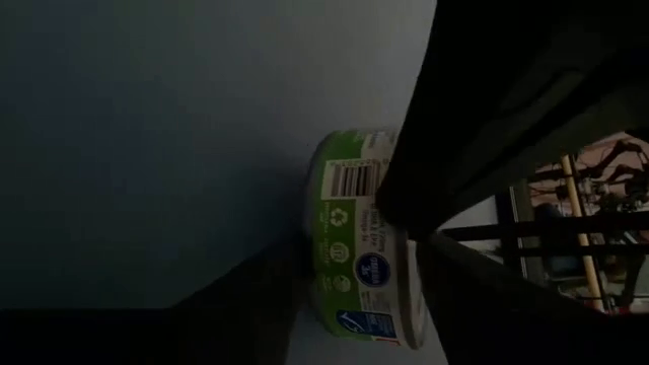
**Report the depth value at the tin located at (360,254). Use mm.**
95 millimetres, roughly.

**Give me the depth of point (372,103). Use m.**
Somewhere near 0.216 metres.

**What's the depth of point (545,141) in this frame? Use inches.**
Somewhere near 2.7 inches.

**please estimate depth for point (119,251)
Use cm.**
9.0 centimetres or so.

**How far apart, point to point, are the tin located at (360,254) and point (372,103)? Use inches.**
Best guess: 5.6 inches.

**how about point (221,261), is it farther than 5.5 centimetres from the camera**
yes

